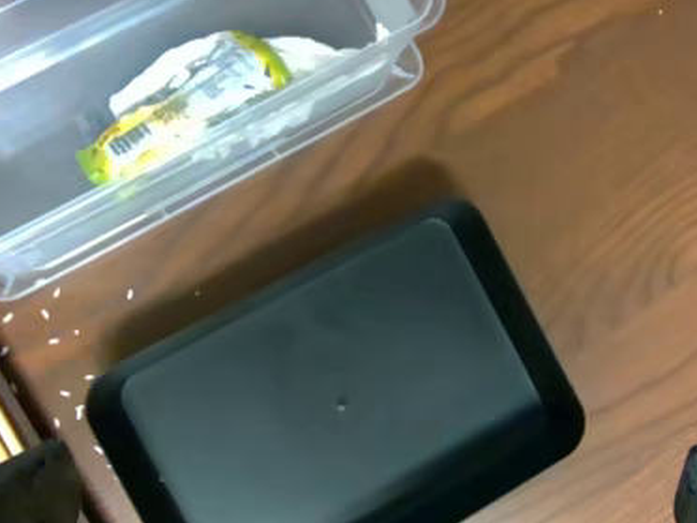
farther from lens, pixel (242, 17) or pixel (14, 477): pixel (242, 17)
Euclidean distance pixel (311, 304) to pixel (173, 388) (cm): 10.5
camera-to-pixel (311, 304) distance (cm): 40.9
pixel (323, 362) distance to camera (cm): 40.6
